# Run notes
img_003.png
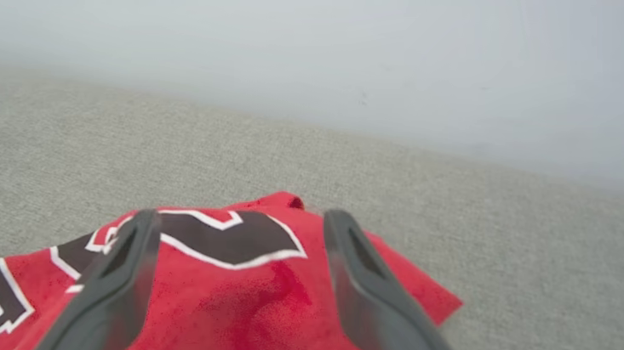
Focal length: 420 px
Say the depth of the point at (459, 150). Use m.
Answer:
0.479 metres
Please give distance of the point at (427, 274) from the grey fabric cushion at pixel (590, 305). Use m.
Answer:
0.078 metres
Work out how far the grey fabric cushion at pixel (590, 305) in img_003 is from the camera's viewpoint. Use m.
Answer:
0.220 metres
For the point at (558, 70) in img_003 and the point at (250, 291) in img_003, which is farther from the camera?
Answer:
The point at (558, 70) in img_003
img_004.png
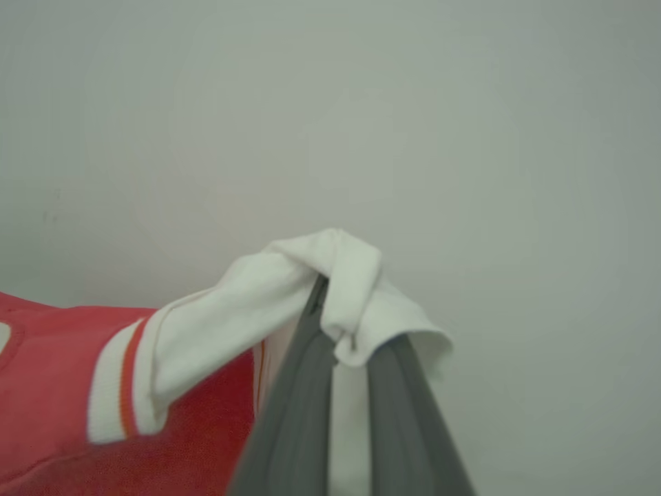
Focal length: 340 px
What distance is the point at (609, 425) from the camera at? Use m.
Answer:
0.310 metres
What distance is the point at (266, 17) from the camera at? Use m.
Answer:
0.258 metres
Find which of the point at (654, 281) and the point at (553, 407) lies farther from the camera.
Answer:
The point at (553, 407)
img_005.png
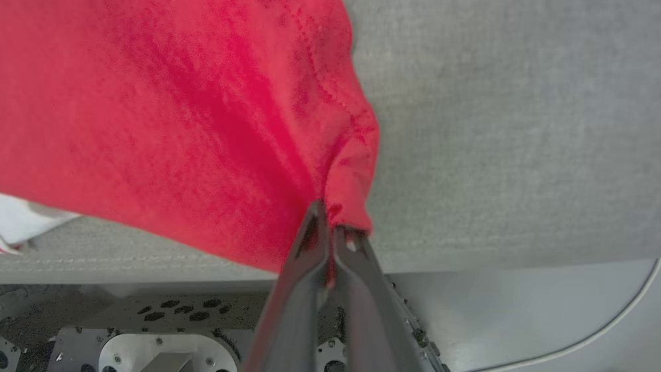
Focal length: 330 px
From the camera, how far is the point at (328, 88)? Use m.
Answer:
0.112 metres
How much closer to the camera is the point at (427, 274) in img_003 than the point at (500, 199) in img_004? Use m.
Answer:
0.049 metres
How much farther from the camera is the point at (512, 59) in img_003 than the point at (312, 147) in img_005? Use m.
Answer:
0.295 metres
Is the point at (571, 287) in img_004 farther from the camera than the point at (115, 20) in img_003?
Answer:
Nope
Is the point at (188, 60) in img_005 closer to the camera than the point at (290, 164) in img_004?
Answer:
Yep
